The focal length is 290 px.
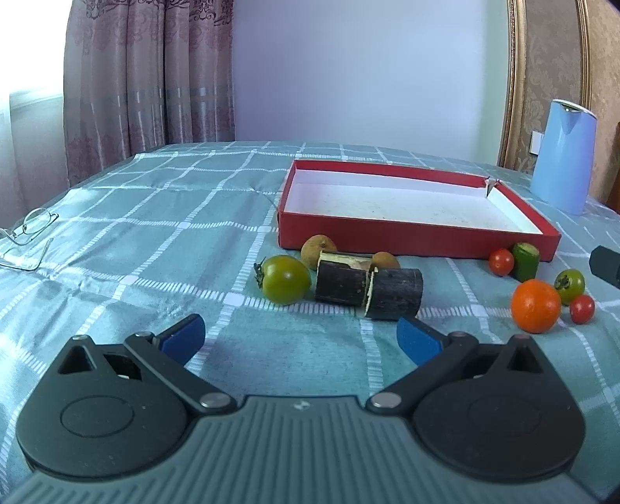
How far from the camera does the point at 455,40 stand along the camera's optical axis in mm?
826

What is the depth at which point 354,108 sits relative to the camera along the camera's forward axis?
111.7cm

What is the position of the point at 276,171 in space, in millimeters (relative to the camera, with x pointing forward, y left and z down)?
(454, 53, -129)

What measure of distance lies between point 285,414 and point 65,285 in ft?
0.775

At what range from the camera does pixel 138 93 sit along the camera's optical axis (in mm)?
714

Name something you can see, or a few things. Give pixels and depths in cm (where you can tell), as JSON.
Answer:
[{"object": "smaller green tomato", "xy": [570, 285]}, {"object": "empty red box", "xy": [407, 233], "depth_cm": 23.6}, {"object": "cucumber chunk", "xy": [525, 261], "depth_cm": 21.6}, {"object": "blue kettle", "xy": [564, 159]}]

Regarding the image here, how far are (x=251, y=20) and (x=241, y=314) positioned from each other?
140.3 centimetres

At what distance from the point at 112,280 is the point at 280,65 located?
1246 millimetres

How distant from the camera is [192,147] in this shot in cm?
65.1

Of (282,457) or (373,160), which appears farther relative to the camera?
(373,160)

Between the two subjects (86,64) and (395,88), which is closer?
(86,64)

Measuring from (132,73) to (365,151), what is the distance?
30.41 inches

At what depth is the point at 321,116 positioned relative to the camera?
1.176 metres

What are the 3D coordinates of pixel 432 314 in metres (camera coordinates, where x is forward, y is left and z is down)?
(0.187, -0.085, 0.044)

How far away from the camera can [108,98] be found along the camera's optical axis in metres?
0.670

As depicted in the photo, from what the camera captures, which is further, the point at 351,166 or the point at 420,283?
the point at 351,166

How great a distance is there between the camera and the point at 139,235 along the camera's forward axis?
26.3 cm

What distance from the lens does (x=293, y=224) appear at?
0.238 metres
